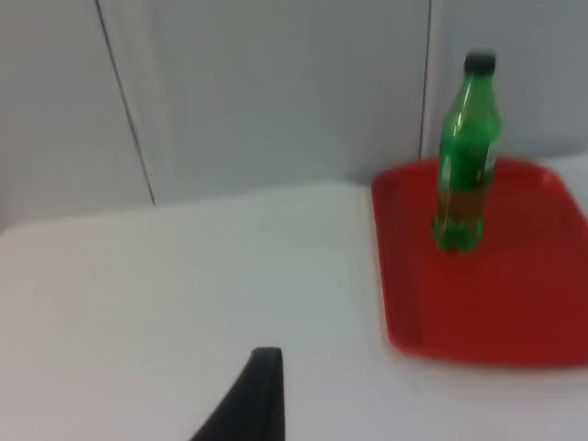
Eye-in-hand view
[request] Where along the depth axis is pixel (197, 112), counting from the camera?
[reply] Close to 73.5 cm.
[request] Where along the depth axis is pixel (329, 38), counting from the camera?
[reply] Close to 70.6 cm.
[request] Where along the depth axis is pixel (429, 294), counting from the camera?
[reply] Close to 62.1 cm.
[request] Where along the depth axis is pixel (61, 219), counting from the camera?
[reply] Close to 79.4 cm.
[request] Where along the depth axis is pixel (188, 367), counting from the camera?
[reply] Close to 56.0 cm.
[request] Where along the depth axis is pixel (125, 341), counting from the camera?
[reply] Close to 59.6 cm.
